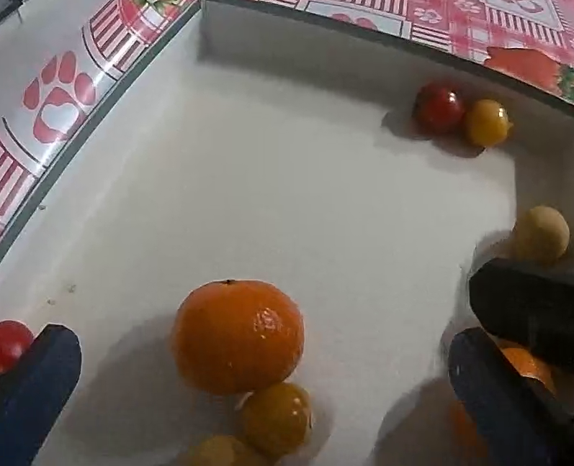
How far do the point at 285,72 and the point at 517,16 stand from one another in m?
0.21

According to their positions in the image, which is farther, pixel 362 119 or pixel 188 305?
pixel 362 119

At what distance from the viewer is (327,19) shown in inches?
7.90

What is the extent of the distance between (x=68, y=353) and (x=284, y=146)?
0.14m

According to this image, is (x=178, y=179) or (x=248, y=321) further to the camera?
(x=178, y=179)

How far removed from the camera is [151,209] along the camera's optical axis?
18.0cm

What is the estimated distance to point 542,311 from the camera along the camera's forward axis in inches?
3.22

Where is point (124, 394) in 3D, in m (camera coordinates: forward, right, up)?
(0.141, -0.056, -0.058)

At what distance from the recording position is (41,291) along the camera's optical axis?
15.4 centimetres

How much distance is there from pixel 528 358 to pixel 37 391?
138 millimetres

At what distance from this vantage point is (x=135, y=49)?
0.22m

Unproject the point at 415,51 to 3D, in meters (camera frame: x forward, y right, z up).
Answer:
(0.197, 0.063, 0.087)

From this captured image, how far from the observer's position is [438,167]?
0.20 m

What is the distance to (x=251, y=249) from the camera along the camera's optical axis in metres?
0.17

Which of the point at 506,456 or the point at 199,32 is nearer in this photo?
the point at 506,456

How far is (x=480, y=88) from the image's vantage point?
0.643ft

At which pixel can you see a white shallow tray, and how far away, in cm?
[228, 26], 21.5 cm

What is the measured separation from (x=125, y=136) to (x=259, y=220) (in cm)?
7.2
